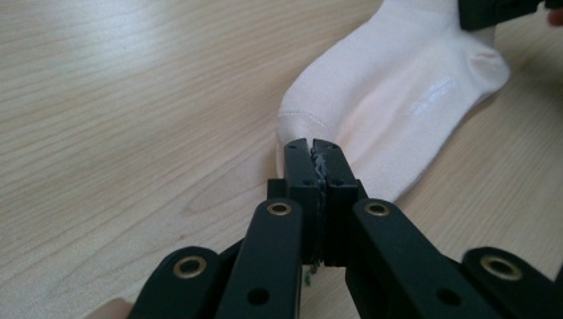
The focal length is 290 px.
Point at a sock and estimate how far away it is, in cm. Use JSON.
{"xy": [381, 97], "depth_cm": 15.7}
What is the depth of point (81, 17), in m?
0.16
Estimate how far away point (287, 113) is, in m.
0.12
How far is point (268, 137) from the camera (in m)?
0.15
